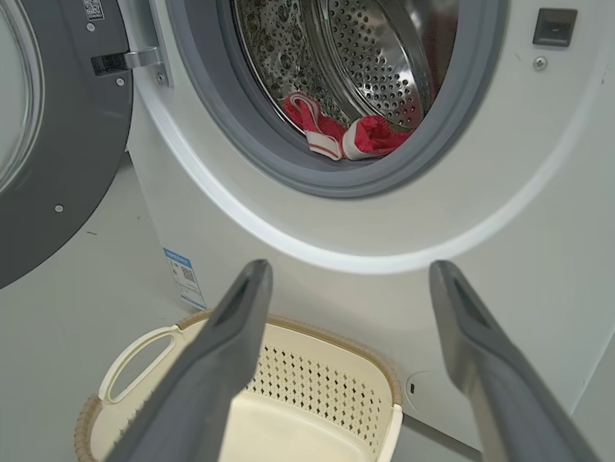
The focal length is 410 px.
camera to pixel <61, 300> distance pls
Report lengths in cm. 76.0cm
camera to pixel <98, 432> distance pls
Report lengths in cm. 36.8cm
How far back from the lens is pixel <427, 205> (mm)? 348mm
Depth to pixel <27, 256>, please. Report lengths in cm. 41.7cm
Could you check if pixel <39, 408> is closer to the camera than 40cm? no
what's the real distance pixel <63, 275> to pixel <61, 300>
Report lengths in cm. 7.9cm
